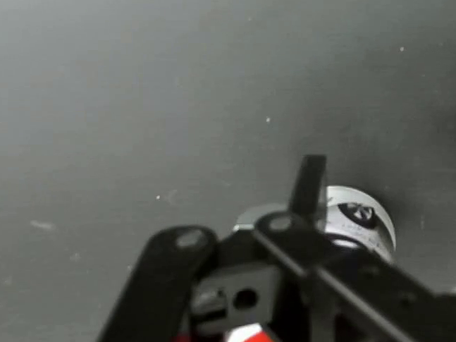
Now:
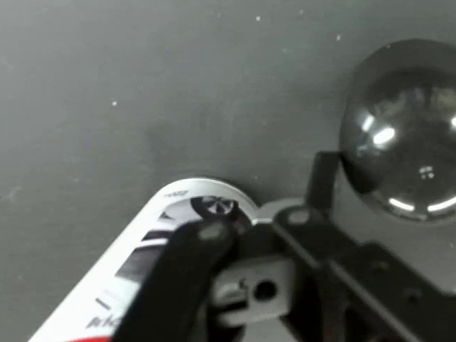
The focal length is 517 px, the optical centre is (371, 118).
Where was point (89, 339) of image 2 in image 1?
hidden
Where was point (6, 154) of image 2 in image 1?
[172, 162]
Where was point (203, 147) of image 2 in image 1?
[342, 159]
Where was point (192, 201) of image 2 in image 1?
[340, 206]
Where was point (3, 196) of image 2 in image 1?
[165, 198]
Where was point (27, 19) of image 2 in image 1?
[203, 48]
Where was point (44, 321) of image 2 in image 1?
hidden
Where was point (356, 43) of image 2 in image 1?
out of view
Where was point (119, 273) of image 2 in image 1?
hidden
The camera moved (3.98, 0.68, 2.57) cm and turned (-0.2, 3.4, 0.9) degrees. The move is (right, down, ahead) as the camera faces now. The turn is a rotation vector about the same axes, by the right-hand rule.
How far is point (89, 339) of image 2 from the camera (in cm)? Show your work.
Same point in image 1: hidden, so can't triangulate
Estimated depth: about 12.5 cm
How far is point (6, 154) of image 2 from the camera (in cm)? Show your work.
Same point in image 1: (172, 162)
Lens distortion: small
Corrected for the turn = (172, 162) rotated by (0.2, -3.4, -0.9) degrees = (137, 165)
Parallax in x = 137 - 6 = 131 px
Pixels from centre = 137 - 371 = -234 px
Depth = (focal length * move right - pixels from centre * move ahead) / parallax = (517 * 3.98 - (-234) * 2.57) / 131 = (2057.66 - (-601.38)) / 131 = 2659.04 / 131 = 20.3 cm
